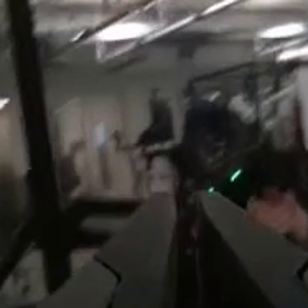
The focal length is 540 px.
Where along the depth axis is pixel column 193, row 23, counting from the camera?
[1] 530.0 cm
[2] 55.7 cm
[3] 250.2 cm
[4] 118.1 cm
1
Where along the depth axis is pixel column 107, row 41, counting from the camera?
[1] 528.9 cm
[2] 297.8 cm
1
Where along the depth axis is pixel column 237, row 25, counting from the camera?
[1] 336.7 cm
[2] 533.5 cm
2
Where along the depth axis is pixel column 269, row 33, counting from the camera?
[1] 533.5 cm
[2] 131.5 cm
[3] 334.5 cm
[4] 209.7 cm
1
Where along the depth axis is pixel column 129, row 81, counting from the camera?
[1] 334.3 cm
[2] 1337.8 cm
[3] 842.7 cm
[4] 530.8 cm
4
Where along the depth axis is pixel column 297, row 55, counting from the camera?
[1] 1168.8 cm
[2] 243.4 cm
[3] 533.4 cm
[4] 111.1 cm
3
